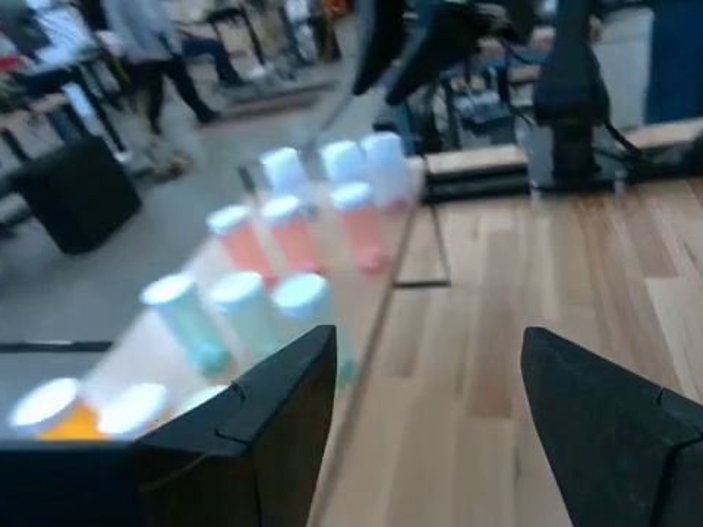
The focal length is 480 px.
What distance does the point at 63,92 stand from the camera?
12.793 feet

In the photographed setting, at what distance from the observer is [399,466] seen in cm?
37.8

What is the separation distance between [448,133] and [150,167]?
103.12 inches

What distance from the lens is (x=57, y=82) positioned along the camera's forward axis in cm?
393.9

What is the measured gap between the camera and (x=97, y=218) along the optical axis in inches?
127.94

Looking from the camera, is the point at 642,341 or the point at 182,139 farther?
the point at 182,139

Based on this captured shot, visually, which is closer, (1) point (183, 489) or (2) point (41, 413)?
(1) point (183, 489)

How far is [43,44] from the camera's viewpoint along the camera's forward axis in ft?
12.82

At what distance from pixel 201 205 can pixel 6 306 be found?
1.24 metres

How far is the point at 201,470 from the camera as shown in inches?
1.77

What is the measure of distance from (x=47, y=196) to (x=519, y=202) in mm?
3205

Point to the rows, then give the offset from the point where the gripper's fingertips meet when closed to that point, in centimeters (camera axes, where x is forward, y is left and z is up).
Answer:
(292, 226), offset (23.1, 6.1, 4.6)

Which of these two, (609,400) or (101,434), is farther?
(101,434)

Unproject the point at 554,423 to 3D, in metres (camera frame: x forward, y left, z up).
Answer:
(0.088, -0.039, -0.031)

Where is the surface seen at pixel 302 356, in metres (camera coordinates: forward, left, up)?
(0.087, 0.009, -0.017)

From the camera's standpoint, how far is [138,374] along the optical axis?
328 millimetres

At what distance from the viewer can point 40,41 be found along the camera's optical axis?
153.09 inches

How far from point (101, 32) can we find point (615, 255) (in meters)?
5.05
